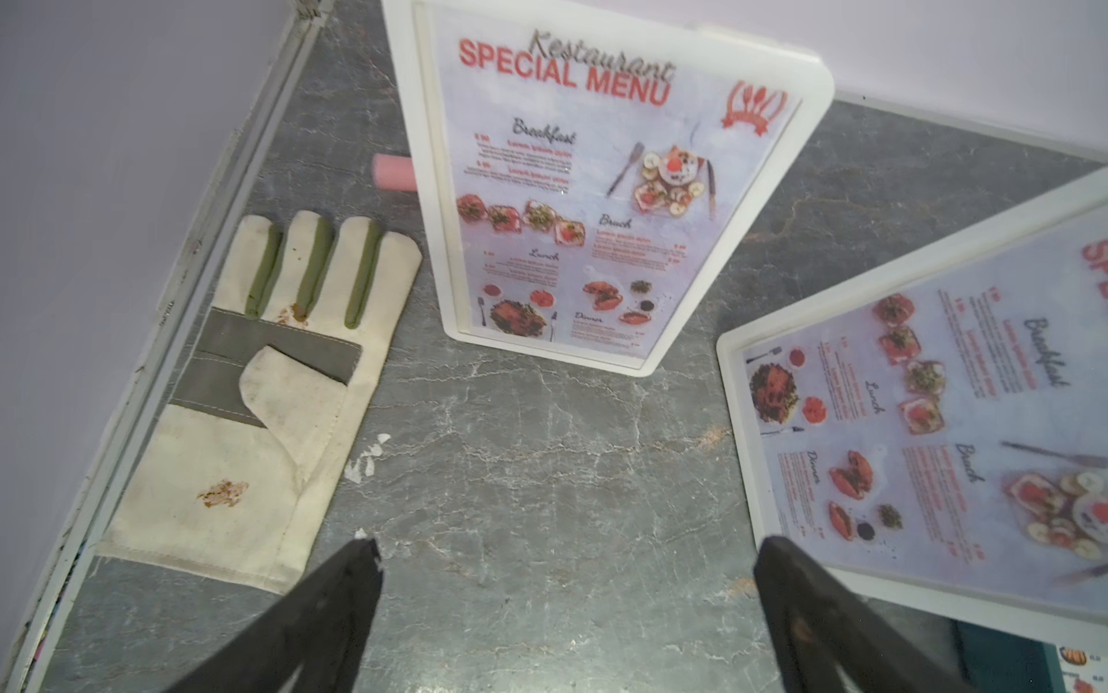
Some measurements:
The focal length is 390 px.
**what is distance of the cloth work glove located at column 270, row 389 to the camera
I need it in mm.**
approx. 287 mm

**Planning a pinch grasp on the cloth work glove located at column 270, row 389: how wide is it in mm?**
approx. 136 mm

